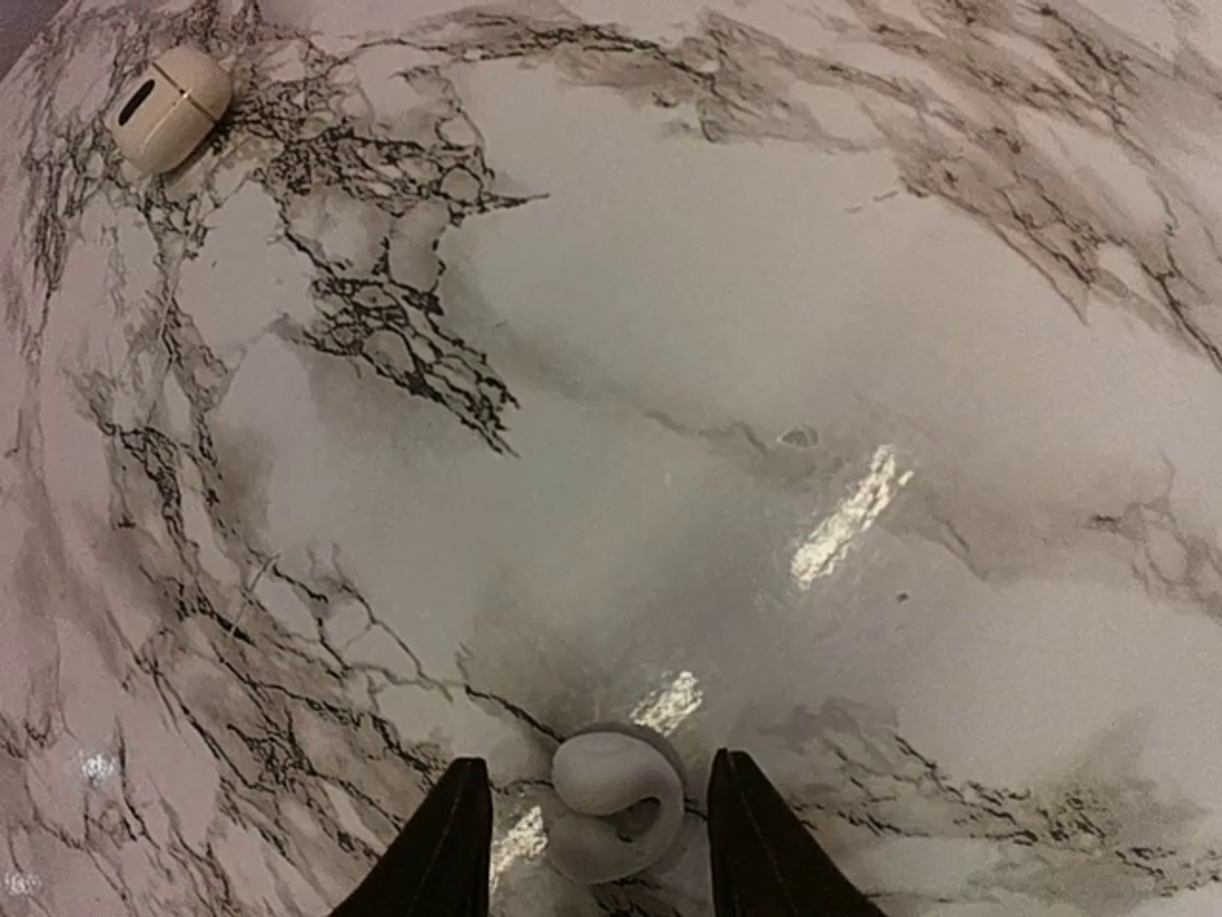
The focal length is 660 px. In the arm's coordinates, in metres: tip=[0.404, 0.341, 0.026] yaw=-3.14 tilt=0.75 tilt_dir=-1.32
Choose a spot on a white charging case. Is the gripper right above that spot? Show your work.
White charging case: pixel (176, 104)
Going straight down, the gripper lands at: (608, 782)
Gap right in the image ≈ -0.136 m
Gap up in the image ≈ 0.177 m
Image right, in the arm's axes = (cos(yaw), sin(yaw)) = (cos(-3.14), sin(-3.14)) = (-1.000, -0.002)
Image up, in the arm's axes = (-sin(yaw), cos(yaw)) = (0.002, -1.000)
Move = gap right × image right + gap up × image up = -0.136 × (-1.000, -0.002) + 0.177 × (0.002, -1.000) = (0.136, -0.177) m
Goal = tip + move = (0.404, 0.341) + (0.136, -0.177) = (0.540, 0.164) m
Length of the move = √(0.136² + (-0.177)²) = 0.223 m
Lined up (within 0.02 m)? 0.223 ≥ 0.02, so no
